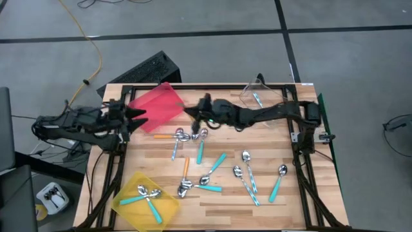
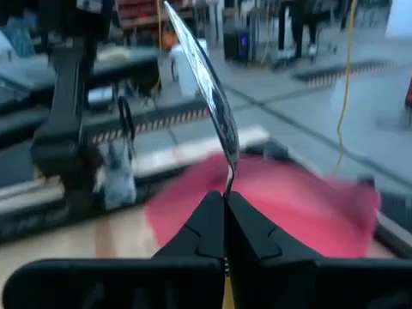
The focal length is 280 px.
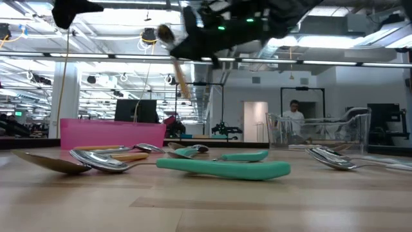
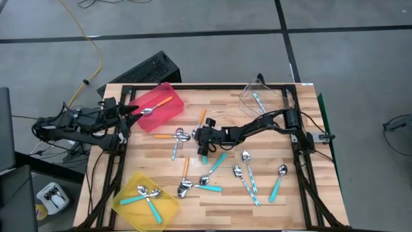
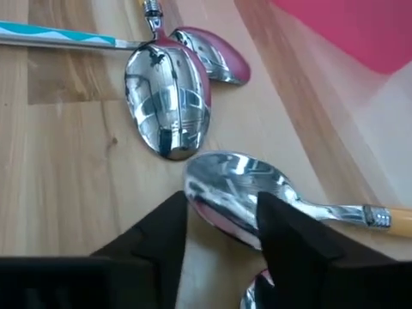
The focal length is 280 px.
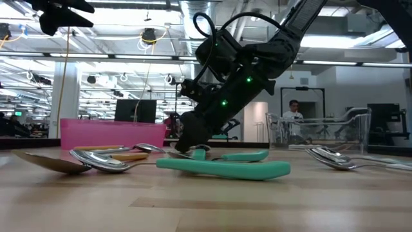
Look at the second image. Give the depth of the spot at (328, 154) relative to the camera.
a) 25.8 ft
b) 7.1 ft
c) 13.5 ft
b

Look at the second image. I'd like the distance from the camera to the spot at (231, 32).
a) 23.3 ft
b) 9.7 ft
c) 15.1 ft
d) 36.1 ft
c

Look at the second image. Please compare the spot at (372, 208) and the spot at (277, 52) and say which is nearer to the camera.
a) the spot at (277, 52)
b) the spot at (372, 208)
b

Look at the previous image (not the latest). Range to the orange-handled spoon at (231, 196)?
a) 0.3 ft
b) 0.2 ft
a

